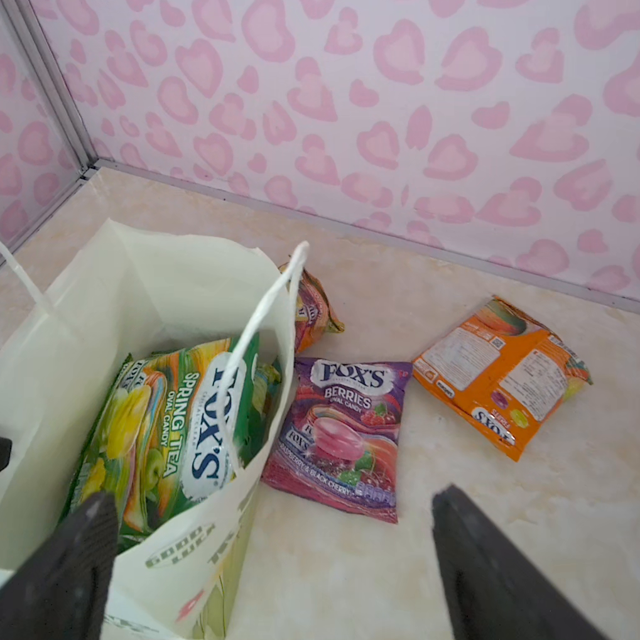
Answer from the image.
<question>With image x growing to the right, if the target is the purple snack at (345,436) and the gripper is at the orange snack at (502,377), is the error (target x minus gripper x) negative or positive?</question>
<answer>negative</answer>
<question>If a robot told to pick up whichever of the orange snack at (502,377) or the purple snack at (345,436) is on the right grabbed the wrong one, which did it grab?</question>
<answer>the purple snack</answer>
